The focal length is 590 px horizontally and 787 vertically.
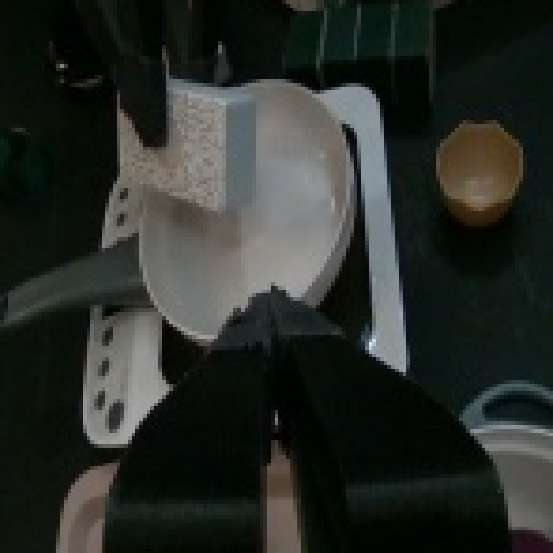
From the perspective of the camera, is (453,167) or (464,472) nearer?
(464,472)

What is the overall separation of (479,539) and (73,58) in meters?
0.462

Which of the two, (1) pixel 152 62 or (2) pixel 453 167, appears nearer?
(1) pixel 152 62

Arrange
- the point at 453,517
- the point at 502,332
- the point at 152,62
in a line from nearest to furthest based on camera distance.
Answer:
the point at 453,517 < the point at 152,62 < the point at 502,332

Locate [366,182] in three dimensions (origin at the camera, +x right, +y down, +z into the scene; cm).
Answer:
(5.1, -4.0, 34.0)

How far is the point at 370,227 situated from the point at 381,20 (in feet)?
0.337

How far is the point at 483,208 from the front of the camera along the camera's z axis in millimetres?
316

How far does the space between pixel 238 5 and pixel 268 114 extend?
0.158m

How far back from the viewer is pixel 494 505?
2.96 inches

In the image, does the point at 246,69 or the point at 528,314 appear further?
the point at 246,69

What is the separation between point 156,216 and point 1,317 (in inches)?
4.60

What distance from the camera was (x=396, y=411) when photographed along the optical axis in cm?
9.2

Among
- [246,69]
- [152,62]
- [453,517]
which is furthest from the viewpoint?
[246,69]

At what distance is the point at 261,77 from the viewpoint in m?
0.420

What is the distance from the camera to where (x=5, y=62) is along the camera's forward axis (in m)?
0.519

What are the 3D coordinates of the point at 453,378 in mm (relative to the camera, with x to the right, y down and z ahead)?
(89, 38, 305)

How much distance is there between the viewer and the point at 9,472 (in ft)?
1.149

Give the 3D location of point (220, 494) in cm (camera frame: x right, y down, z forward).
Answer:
(-0.7, 2.1, 7.4)

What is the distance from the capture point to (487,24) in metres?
0.384

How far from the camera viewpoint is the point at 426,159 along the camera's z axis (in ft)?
1.178

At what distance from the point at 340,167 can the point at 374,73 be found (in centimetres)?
8.2

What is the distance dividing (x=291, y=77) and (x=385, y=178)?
8.3 centimetres

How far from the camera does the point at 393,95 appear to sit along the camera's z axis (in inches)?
14.44
